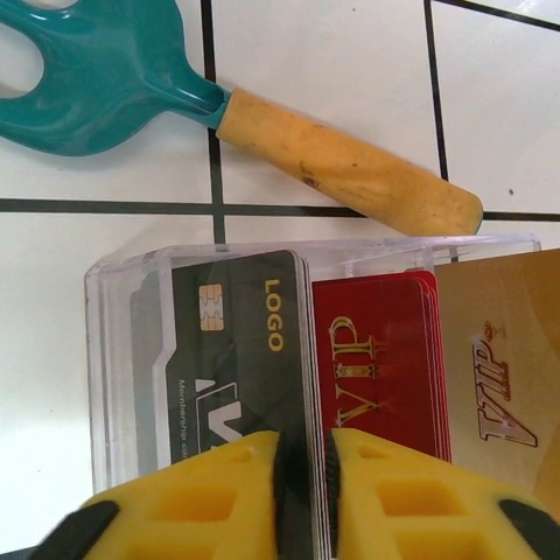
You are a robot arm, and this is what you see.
If we only count the gripper's forward direction, how far is the pale wooden handle at pixel 397,193 from the fingertips? Answer: 9.0 centimeters
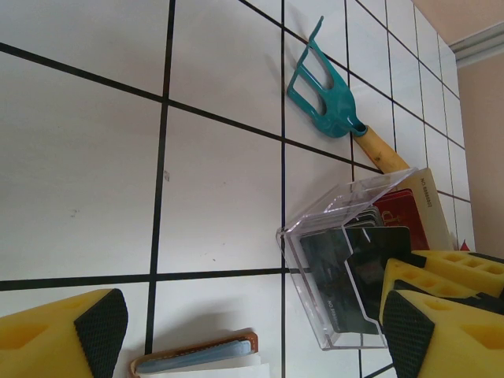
If we only count the gripper's forward direction, how far is the red card at pixel 398,209 from the fingertips? Answer: 14.0 centimeters
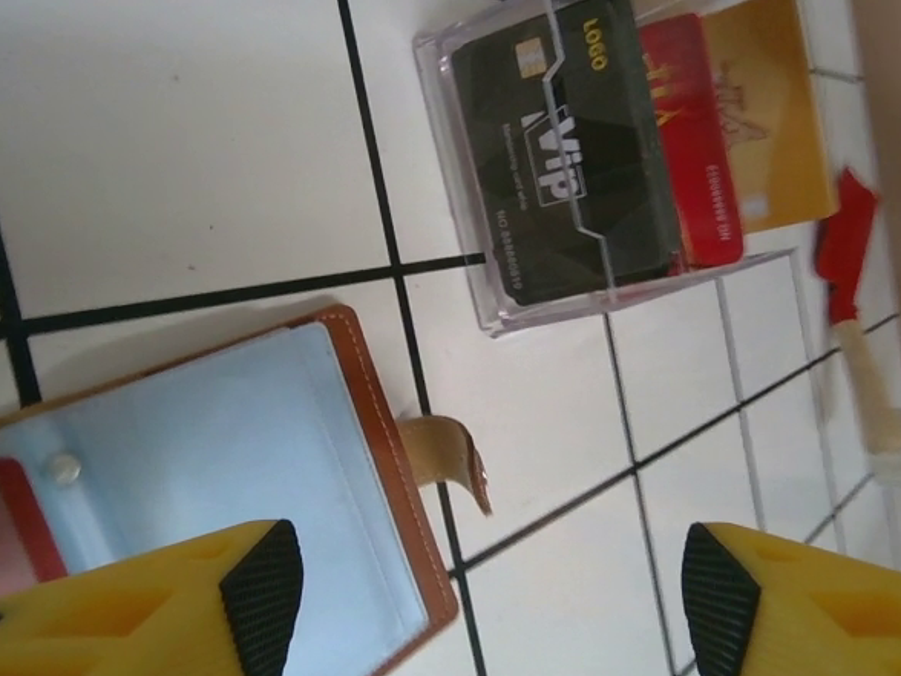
If we only count the gripper's forward direction, how far is the red credit card at pixel 678,65 from the fingertips? Answer: 16.0 centimeters
